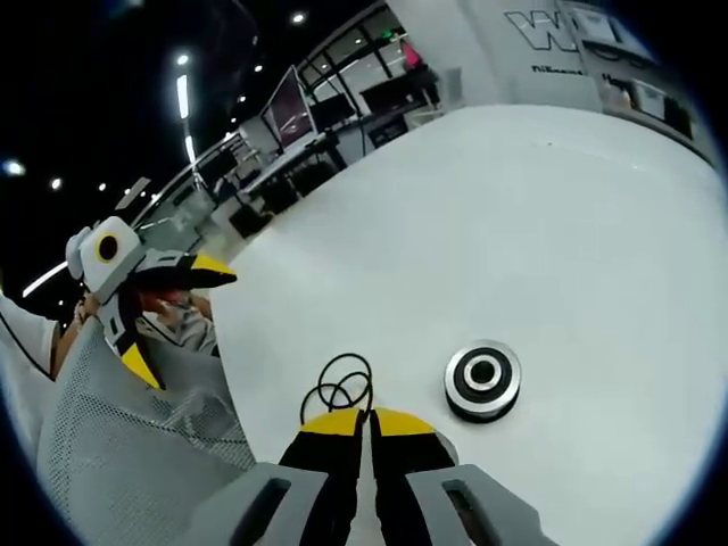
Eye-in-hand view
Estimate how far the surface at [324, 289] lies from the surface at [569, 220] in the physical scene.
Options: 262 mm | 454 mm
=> 262 mm
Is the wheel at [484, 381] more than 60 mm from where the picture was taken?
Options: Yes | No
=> Yes
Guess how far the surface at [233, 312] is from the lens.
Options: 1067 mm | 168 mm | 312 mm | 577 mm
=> 312 mm
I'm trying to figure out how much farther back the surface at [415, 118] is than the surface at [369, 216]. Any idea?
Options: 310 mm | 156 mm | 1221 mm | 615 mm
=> 1221 mm
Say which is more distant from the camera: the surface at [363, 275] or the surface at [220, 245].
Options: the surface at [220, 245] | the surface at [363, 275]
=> the surface at [220, 245]
